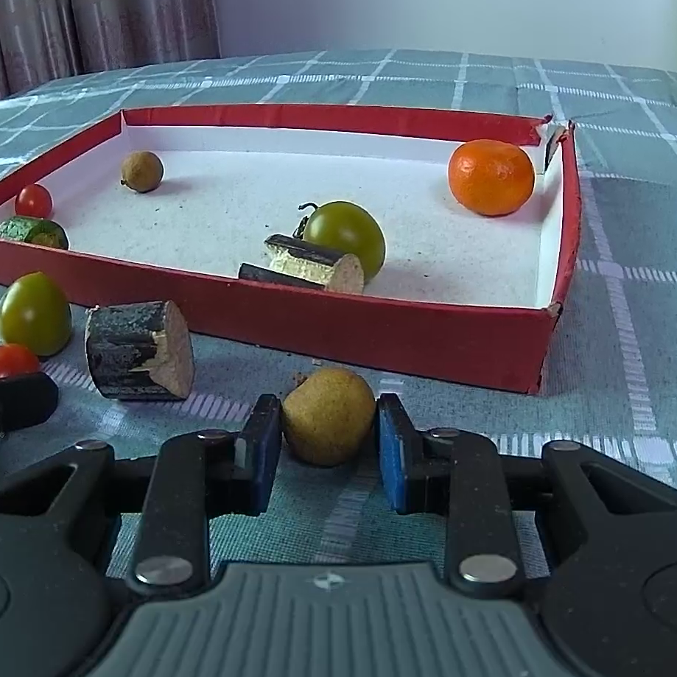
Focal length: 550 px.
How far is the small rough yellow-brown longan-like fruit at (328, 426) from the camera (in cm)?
14.3
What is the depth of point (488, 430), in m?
0.16
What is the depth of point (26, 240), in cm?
24.2
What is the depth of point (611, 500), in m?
0.07
